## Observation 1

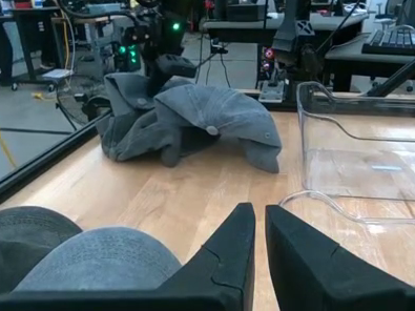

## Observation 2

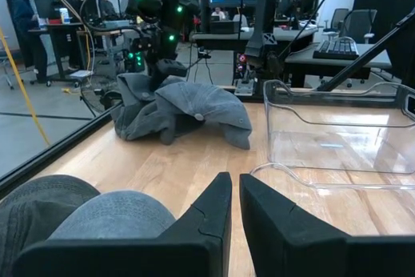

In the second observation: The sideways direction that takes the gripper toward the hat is left.
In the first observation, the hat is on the left.
